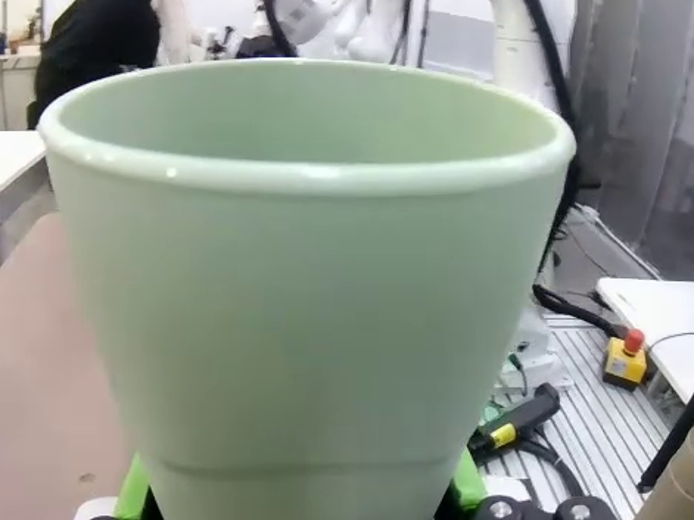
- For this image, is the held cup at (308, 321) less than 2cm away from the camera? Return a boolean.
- false
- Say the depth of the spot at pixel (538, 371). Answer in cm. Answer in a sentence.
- From the lens, the spot at pixel (538, 371) is about 85.1cm away.
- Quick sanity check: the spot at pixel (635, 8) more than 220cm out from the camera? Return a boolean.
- true
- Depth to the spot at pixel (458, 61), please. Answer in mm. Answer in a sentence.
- The spot at pixel (458, 61) has a depth from the camera of 2357mm.
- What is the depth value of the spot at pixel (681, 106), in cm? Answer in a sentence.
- The spot at pixel (681, 106) is at a depth of 304.1cm.
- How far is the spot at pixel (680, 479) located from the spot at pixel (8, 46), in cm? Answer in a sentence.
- A straight line from the spot at pixel (680, 479) to the spot at pixel (8, 46) would be 378.6cm long.
